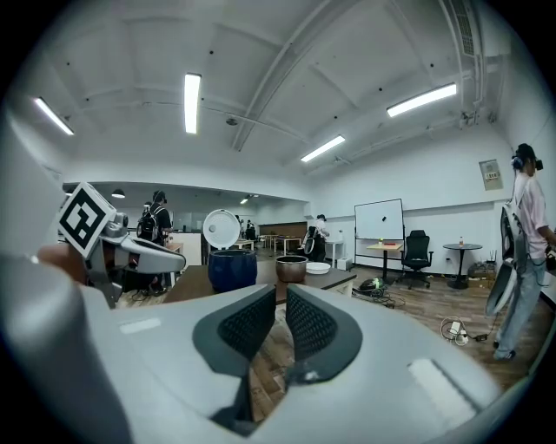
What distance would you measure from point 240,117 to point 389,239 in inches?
149.65

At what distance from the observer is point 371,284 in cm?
173.6

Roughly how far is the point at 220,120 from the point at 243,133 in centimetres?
65.0

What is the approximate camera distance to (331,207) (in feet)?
13.050

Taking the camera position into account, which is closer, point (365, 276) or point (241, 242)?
point (365, 276)

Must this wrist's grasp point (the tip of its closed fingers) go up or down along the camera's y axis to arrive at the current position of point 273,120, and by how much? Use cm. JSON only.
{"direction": "up", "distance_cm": 221.6}

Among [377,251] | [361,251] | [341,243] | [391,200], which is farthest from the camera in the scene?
[341,243]

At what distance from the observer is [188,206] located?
4.890 meters

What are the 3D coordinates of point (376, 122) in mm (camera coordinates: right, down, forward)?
(1985, -2021, 1971)

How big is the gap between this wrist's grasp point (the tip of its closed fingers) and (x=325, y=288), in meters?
0.748

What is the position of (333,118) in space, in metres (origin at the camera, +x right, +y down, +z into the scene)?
(1.106, -2.151, 2.247)

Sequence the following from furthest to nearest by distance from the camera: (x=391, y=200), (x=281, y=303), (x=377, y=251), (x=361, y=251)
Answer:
(x=361, y=251) → (x=377, y=251) → (x=391, y=200) → (x=281, y=303)

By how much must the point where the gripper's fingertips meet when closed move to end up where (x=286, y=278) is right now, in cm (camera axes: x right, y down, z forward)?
(4.2, 31.8, 67.5)

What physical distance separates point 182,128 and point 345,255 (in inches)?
219.11

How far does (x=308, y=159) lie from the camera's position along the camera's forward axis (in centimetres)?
296.5

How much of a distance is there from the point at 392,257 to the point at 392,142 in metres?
2.617

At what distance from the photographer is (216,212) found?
2.691ft

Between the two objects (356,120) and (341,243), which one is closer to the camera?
(356,120)

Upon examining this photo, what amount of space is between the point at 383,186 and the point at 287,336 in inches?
136.71

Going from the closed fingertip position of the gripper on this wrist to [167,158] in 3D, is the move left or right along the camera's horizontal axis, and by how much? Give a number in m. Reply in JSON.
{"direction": "left", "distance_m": 2.798}

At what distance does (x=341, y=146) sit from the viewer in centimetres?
296.3

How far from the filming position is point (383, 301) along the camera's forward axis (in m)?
1.419

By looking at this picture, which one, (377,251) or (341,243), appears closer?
(377,251)

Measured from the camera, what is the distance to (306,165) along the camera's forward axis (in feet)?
14.012

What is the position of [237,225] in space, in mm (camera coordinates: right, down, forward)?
(-314, 44, 924)

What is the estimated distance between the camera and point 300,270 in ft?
2.563

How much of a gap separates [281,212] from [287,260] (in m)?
5.099
